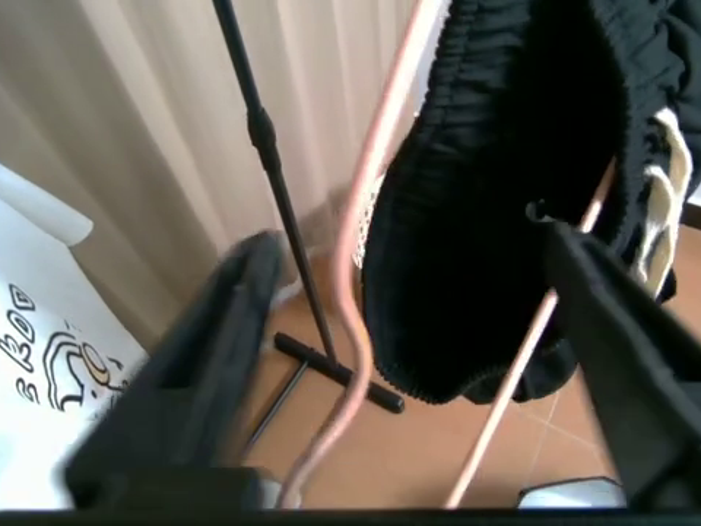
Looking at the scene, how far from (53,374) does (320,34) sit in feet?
2.945

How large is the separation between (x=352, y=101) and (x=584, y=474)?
1120mm

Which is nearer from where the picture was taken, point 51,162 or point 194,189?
point 51,162

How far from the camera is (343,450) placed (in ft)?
3.886

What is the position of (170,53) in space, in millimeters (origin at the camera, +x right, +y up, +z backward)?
(-296, 347, -797)

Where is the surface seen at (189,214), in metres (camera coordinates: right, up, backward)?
(-0.305, 0.094, -0.921)

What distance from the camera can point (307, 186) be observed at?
51.94 inches

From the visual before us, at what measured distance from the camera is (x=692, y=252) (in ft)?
4.640

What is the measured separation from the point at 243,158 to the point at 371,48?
1.749ft

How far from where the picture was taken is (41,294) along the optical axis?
0.532 meters

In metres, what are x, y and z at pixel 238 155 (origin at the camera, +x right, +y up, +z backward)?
(-0.236, 0.230, -1.027)

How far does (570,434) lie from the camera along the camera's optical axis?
112.7 cm

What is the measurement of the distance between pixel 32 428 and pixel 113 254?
1.974 ft

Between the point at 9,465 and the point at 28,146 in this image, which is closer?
the point at 9,465

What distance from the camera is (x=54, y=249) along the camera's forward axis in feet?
2.006

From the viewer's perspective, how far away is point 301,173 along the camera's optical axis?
4.153 feet

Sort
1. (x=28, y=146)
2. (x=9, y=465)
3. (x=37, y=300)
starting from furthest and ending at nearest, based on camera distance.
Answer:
(x=28, y=146)
(x=37, y=300)
(x=9, y=465)

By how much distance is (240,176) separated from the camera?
3.498 ft

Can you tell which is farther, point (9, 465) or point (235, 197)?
point (235, 197)

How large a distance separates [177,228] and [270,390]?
0.556 meters

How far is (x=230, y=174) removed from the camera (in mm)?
1052

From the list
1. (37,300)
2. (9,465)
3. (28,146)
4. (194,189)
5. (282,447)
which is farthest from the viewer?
(282,447)

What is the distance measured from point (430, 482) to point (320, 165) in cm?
86.5
